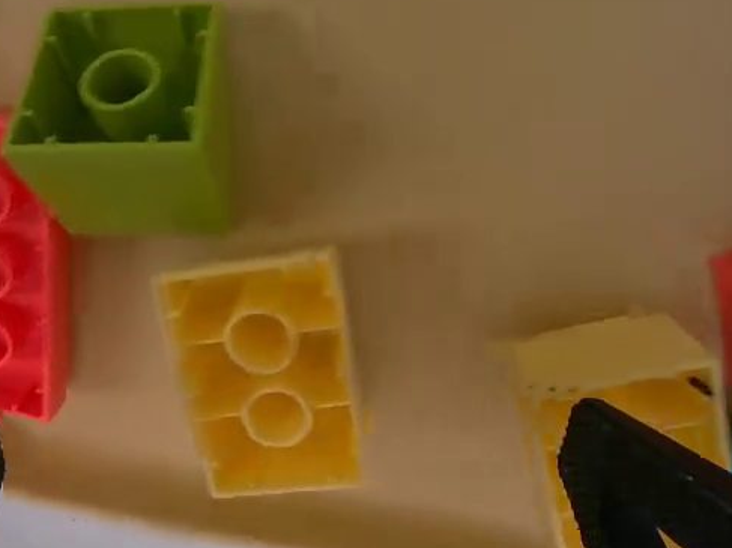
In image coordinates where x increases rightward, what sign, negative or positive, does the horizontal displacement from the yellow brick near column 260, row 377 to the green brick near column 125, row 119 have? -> negative
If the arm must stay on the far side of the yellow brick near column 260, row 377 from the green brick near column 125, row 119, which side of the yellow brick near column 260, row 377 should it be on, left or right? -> right
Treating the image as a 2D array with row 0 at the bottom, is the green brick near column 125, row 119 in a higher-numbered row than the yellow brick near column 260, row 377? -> yes
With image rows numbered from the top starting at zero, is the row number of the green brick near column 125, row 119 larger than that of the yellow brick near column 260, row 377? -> no
